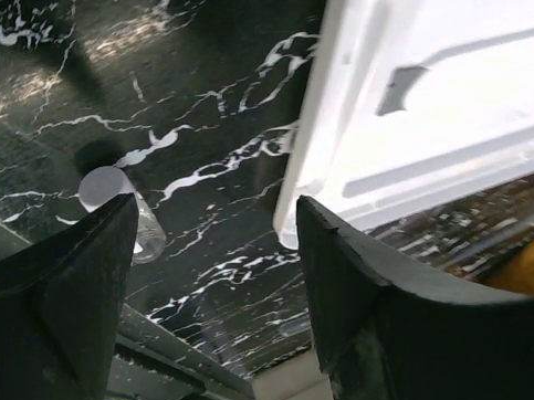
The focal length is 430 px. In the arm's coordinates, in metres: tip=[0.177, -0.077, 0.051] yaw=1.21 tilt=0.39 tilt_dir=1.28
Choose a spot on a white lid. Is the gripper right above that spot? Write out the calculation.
White lid: pixel (439, 64)
Spot straight below the gripper: (176, 121)
Offset right in the image ≈ 0.130 m
Offset up in the image ≈ -0.002 m
Image right, in the arm's axes = (cos(yaw), sin(yaw)) = (cos(1.21), sin(1.21)) = (0.353, 0.936)
Image up, in the arm's axes = (-sin(yaw), cos(yaw)) = (-0.936, 0.353)
Move = offset right × image right + offset up × image up = 0.130 × (0.353, 0.936) + (-0.002) × (-0.936, 0.353) = (0.048, 0.121) m
Target = tip + move = (0.177, -0.077) + (0.048, 0.121) = (0.225, 0.044) m
Distance to move = √(0.048² + 0.121²) = 0.130 m
Lined up (within 0.02 m)? 0.130 ≥ 0.02, so no
